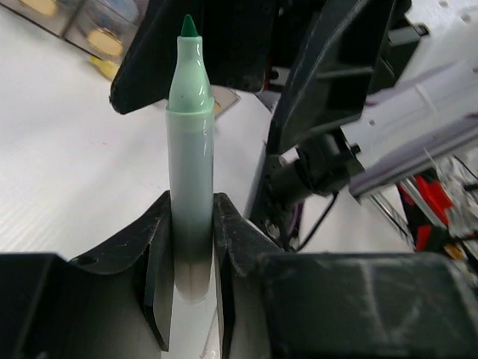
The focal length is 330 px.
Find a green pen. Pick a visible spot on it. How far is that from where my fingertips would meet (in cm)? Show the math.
Where the fingertips would meet: at (195, 197), depth ≈ 14.9 cm
Green pen: at (191, 103), depth ≈ 9.3 cm
Forward = object depth - fingertip depth = 9.3 - 14.9 = -5.6 cm
Right of the fingertips ≈ 0.1 cm
Down from the fingertips ≈ -3.2 cm
Distance = sqrt(forward^2 + right^2 + down^2) = sqrt((-5.6)^2 + 0.1^2 + (-3.2)^2) = 6.5 cm
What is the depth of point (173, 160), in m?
0.102
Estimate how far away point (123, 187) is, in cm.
33.7
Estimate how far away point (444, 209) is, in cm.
123.9
